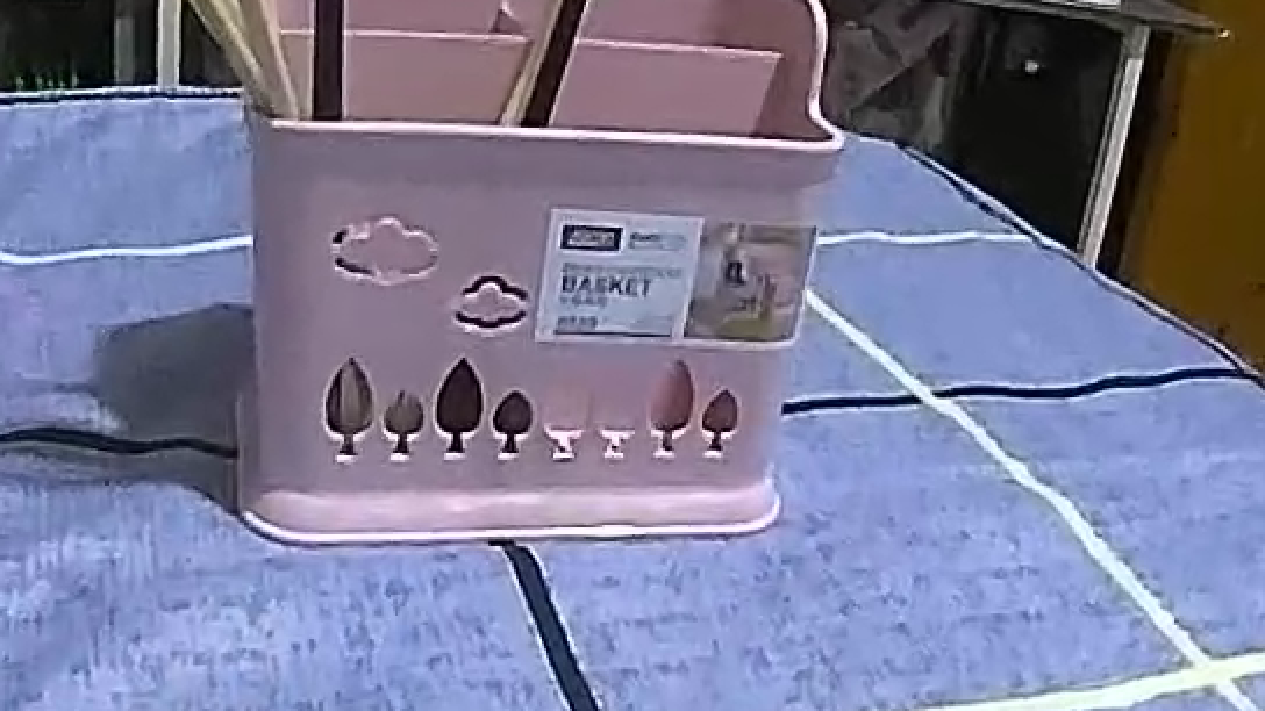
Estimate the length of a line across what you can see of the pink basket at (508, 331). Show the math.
Actual size ~ 13.8 cm
Edges: (255, 234), (810, 253)
Size in the image = sqrt((810 - 255)**2 + (253 - 234)**2) = 555 px
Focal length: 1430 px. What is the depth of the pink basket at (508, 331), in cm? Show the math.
Depth = focal length * actual size / size in the image = 1430 * 13.8 / 555 = 35.6 cm
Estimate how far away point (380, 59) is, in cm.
35.2
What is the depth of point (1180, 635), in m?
0.362
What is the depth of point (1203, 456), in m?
0.455
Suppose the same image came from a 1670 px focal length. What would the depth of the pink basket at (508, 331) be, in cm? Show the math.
Depth = focal length * actual size / size in the image = 1670 * 13.8 / 555 = 41.5 cm
